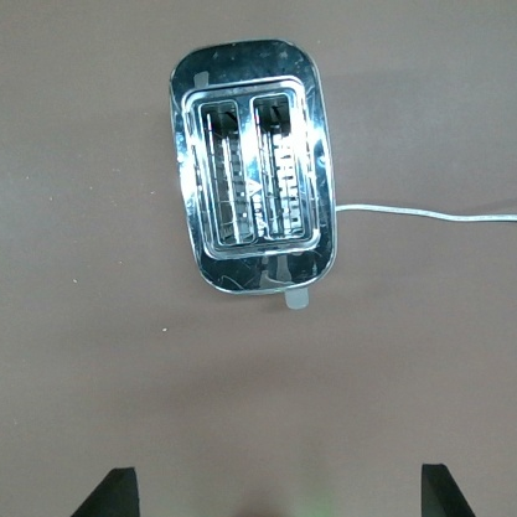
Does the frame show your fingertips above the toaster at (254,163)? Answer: no
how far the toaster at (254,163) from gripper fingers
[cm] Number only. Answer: 37.3
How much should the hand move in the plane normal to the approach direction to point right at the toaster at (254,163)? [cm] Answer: left by 4.3, up by 15.8
